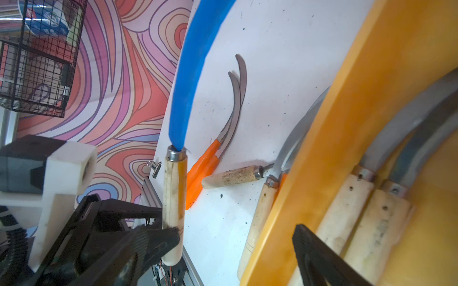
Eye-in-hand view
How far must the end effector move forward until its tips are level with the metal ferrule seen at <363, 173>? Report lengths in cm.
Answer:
approx. 5.3 cm
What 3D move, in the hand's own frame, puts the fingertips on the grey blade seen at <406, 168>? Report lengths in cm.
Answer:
14.2 cm right, 1.6 cm up, 4.1 cm forward
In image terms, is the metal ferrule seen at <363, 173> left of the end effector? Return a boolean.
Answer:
false
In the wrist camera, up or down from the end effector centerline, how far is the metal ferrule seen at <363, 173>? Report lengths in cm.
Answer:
0.3 cm up
